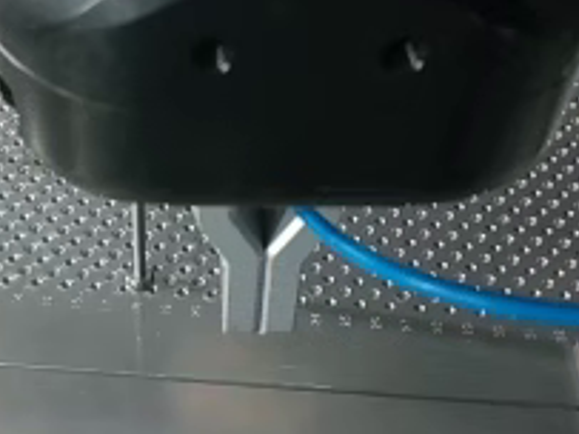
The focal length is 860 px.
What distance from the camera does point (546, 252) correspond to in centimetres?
64.6

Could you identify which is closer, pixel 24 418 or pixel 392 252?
pixel 24 418

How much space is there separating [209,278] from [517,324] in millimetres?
207

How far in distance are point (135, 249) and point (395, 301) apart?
179 mm

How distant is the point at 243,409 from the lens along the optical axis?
522mm

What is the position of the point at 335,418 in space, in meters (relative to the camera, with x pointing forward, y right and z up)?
(0.526, 0.027, -0.122)

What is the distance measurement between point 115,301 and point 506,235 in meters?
0.288

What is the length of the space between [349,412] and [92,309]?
0.179 metres

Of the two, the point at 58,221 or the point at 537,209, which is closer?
the point at 58,221

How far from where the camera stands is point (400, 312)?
590 mm

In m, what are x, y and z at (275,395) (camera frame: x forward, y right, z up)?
(0.532, -0.009, -0.110)

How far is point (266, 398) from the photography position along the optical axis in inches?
20.86

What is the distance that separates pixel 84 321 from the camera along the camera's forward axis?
21.79 inches

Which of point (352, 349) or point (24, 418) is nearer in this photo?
point (24, 418)

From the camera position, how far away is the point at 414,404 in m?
0.540

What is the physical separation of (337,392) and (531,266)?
18.3 cm

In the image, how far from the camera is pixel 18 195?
627 millimetres

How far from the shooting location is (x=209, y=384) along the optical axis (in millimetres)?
532

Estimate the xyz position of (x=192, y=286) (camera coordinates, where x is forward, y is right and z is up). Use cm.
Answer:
(58.5, -6.6, -4.8)

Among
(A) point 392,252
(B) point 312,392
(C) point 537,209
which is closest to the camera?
(B) point 312,392

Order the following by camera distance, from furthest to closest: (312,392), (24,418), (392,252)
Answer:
(392,252) → (312,392) → (24,418)

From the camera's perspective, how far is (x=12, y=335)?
539 mm

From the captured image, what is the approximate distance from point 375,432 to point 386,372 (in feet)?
0.150
